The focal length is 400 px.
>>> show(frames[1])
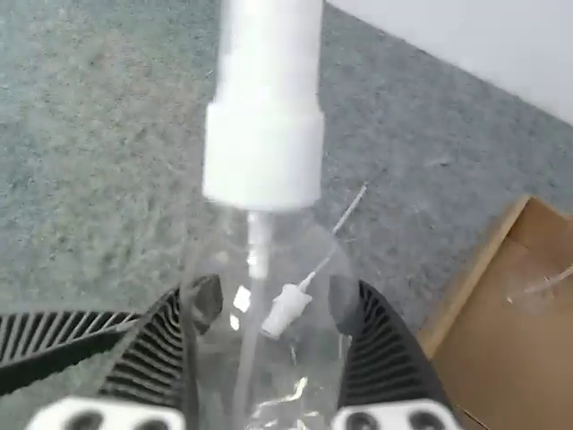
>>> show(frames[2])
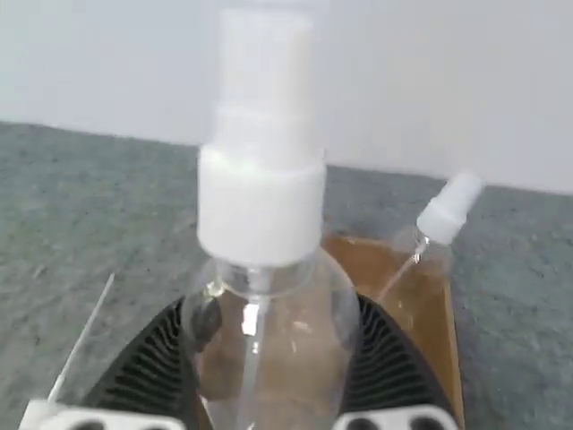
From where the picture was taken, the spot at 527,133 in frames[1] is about 17.6 in away.
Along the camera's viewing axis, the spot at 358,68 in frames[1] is 18.6 in out.
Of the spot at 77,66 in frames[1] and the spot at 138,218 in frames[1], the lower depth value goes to the spot at 138,218 in frames[1].
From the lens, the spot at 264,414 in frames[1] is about 4.0 in away.
